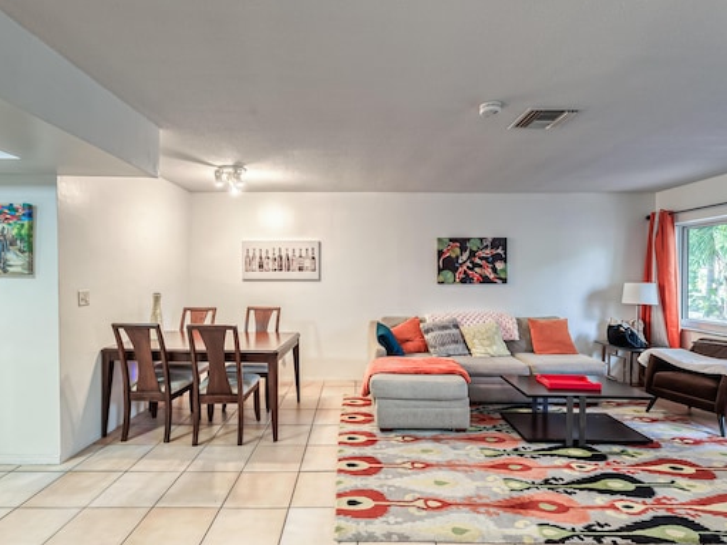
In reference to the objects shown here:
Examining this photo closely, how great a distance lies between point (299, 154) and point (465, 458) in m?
2.68

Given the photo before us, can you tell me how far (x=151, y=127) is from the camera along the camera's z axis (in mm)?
2984

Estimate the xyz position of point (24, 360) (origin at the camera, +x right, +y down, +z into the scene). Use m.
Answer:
(-2.33, 0.61, 3.00)

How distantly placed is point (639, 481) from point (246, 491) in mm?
2449

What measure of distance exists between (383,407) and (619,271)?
12.3ft

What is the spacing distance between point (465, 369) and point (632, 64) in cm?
298

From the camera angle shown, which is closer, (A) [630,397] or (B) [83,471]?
(B) [83,471]

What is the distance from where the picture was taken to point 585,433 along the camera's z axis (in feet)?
12.0

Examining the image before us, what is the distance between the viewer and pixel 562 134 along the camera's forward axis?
336cm

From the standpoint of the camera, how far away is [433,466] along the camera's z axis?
122 inches

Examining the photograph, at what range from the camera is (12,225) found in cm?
297

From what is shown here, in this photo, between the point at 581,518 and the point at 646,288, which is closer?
the point at 581,518

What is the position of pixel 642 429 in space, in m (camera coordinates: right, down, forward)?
(2.37, 1.34, 4.00)

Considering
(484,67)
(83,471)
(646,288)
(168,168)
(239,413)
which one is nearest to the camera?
(484,67)

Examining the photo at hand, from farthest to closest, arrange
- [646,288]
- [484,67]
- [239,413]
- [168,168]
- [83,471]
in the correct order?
[646,288] → [168,168] → [239,413] → [83,471] → [484,67]

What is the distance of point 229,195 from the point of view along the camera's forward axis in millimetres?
5584

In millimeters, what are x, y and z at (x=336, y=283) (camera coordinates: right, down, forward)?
(-341, 143, 5586)

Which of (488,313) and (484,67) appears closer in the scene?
(484,67)

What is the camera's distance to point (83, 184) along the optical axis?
131 inches

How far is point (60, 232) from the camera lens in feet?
10.0

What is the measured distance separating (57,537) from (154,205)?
3.12 m

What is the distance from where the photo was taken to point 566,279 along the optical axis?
571 cm

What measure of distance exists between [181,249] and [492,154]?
360cm
